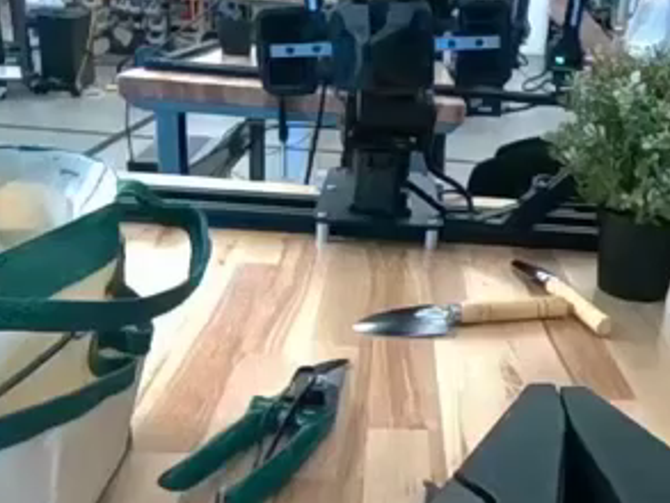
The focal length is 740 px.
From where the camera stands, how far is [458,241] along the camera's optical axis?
701 millimetres

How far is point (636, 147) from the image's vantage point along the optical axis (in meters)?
0.583

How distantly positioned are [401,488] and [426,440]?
43 millimetres

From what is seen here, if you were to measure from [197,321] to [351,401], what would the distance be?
0.142m

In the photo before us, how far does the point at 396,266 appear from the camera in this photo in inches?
25.02

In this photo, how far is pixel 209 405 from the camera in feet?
1.384

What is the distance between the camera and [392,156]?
0.702 m

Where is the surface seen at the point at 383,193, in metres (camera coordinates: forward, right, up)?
(0.712, 0.047, 0.055)

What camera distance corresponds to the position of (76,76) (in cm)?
439.8

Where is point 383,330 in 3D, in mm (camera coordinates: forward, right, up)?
(511, 34, -54)

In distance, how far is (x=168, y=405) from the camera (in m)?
0.421

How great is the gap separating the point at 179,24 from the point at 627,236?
399.8 centimetres

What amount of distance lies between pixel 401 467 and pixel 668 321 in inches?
11.58

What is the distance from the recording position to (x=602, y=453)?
3.00 inches

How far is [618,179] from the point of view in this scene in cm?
59.9

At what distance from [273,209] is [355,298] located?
0.174m

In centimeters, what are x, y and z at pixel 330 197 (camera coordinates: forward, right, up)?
(73.2, -0.1, 5.1)
